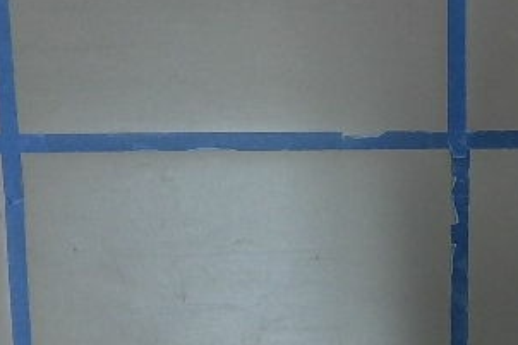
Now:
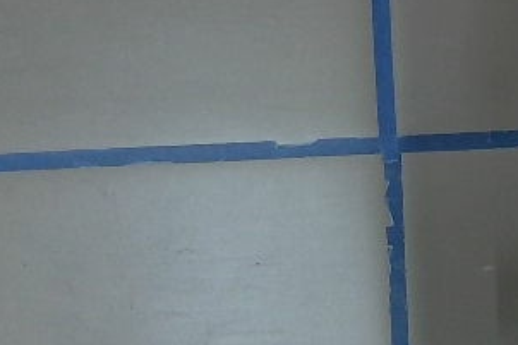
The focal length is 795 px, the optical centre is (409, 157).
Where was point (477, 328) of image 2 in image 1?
out of view
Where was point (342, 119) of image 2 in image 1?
[411, 112]
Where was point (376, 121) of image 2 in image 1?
[446, 115]
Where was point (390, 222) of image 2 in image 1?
[454, 219]
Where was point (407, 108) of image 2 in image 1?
[478, 104]
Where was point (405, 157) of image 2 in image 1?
[473, 153]
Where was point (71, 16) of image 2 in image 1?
out of view
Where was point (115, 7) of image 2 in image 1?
out of view
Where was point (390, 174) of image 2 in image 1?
[457, 170]
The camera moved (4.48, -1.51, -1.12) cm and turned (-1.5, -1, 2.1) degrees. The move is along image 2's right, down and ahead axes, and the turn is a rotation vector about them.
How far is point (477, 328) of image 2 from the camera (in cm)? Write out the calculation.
Match in image 1: out of view, so can't triangulate
Depth ≈ 46.3 cm
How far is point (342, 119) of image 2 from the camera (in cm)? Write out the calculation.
Match in image 1: (411, 112)
Lens distortion: small
Corrected for the turn = (411, 112) rotated by (1.5, 1, -2.1) degrees = (423, 91)
Parallax in x = 423 - 342 = 81 px
Pixels from centre = 423 - 409 = 14 px
Depth = (focal length × move right - pixels from centre × move ahead) / parallax = (795 × 4.48 - 14 × (-1.12)) / 81 = (3561.6 - (-15.68)) / 81 = 3577.28 / 81 = 44.2 cm
